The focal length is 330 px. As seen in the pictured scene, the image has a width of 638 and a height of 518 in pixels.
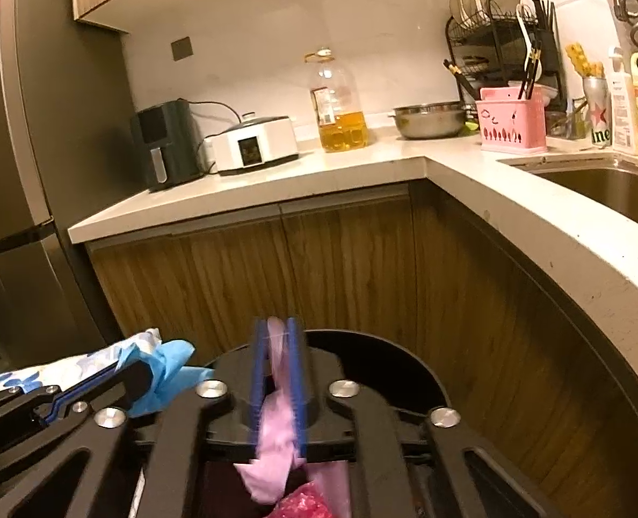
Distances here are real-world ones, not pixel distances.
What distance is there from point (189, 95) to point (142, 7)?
0.43 m

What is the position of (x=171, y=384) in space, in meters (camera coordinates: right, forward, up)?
(-0.075, 0.149, -0.067)

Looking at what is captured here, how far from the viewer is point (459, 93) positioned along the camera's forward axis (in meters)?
1.07

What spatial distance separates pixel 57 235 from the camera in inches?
28.03

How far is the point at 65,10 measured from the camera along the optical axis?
24.27 inches

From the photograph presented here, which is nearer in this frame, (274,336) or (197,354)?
(274,336)

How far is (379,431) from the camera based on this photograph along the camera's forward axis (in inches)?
2.67

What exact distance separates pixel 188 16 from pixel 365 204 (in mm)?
1080

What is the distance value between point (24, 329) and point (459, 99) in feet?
6.06

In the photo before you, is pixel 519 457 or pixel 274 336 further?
pixel 519 457

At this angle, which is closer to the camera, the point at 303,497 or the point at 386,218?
the point at 303,497

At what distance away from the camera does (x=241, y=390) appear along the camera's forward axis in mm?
84

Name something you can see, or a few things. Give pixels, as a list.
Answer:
- tall fridge (1,145)
- blurred pink glove (275,447)
- sink (630,194)

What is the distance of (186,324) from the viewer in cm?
87.4

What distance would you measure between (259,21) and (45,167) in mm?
928

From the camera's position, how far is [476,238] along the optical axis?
1.625 feet

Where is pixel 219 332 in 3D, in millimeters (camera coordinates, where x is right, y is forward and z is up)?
(-275, 875, -208)

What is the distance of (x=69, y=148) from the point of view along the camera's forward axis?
756mm
